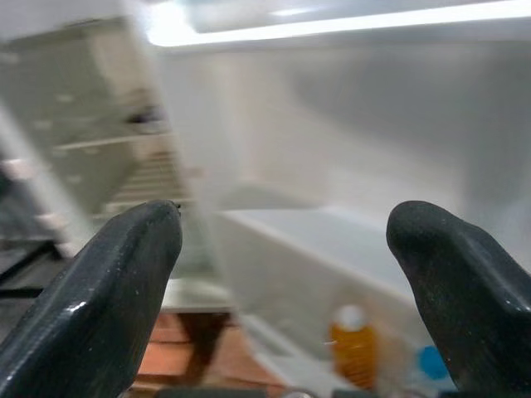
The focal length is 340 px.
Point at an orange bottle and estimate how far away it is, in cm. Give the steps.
Location: (351, 333)
Endpoints: (333, 351), (374, 345)
Span in the image = √((374 - 333)² + (351 - 345)²) = 41 px
Real span ≈ 5.9 cm
Distance = focal length · real span / span in the image = 340 · 5.9 / 41 = 48.9 cm
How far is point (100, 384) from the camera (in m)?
0.062
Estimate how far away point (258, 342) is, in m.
0.616
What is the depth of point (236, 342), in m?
0.804
